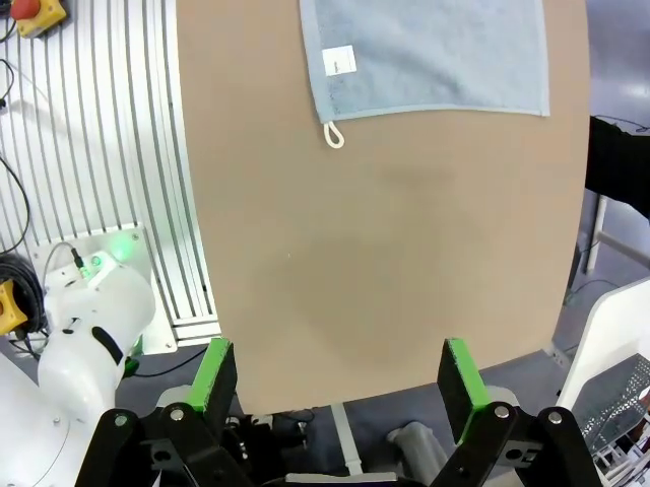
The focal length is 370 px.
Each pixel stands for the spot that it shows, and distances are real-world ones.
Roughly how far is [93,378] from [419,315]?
451mm

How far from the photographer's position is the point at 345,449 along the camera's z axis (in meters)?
1.425

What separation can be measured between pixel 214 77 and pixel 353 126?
0.553 ft

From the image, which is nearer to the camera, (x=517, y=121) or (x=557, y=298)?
(x=517, y=121)

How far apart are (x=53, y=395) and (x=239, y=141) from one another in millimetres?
369

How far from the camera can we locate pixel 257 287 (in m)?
0.466

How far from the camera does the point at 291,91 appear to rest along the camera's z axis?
38.3cm

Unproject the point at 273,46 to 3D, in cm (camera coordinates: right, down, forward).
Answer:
(-5.8, -22.7, 36.0)

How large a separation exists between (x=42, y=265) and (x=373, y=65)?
24.54 inches

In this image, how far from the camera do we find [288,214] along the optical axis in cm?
43.7

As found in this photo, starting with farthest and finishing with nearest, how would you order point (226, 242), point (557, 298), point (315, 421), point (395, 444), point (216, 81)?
point (395, 444) → point (315, 421) → point (557, 298) → point (226, 242) → point (216, 81)

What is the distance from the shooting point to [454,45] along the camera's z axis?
38.8 centimetres

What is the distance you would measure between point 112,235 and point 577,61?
796 mm

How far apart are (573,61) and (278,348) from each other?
0.628 m

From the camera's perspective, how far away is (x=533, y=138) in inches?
18.00

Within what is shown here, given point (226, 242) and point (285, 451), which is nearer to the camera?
point (226, 242)

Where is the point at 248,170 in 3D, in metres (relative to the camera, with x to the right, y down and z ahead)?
(-0.089, -0.093, 0.409)

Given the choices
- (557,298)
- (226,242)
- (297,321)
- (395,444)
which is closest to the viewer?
(226,242)

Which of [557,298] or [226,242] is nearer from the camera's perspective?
[226,242]

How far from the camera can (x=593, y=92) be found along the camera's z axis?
1.385m

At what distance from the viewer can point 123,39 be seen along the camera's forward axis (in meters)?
0.426

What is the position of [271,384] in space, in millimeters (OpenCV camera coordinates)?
(-83, 200, 532)

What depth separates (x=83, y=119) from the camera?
459mm
